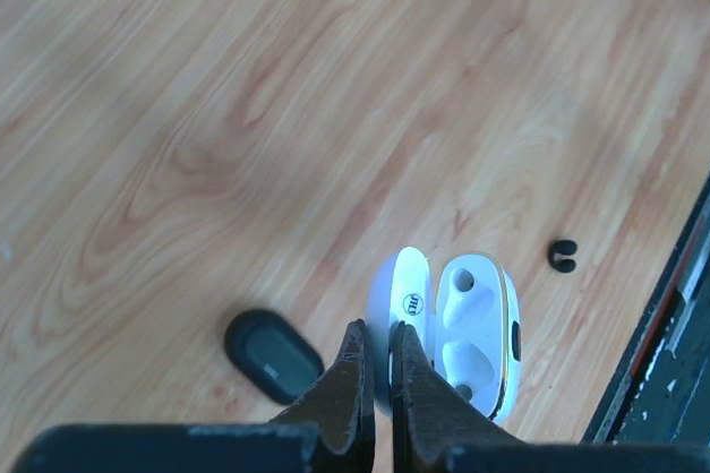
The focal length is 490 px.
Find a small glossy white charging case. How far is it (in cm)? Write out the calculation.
Pixel: (469, 328)
Endpoints: (368, 328), (518, 339)
Apparent span = √((518 - 368)² + (339 - 328)²) = 150 px
True span ≈ 4.5 cm
Distance from the camera = focal length · true span / apparent span = 490 · 4.5 / 150 = 14.7 cm
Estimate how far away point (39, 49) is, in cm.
24.6
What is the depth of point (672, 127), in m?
0.449
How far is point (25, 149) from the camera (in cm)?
24.5
